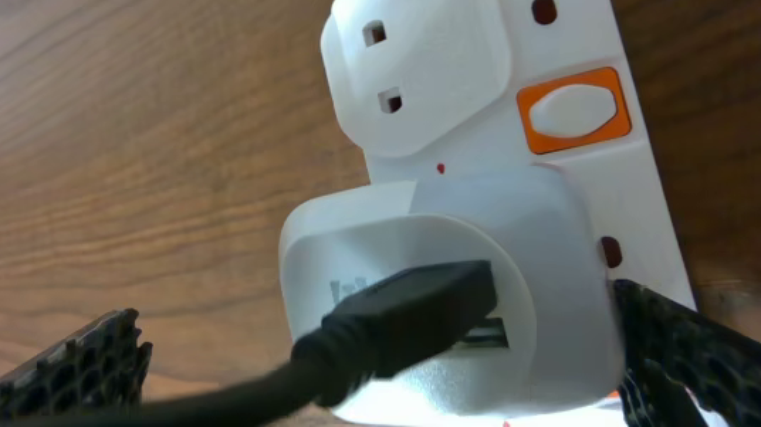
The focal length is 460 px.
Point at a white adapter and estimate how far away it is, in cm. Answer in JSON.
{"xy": [486, 102], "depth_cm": 10.4}
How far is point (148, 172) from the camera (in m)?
0.211
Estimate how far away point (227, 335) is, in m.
0.191
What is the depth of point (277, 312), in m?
0.176
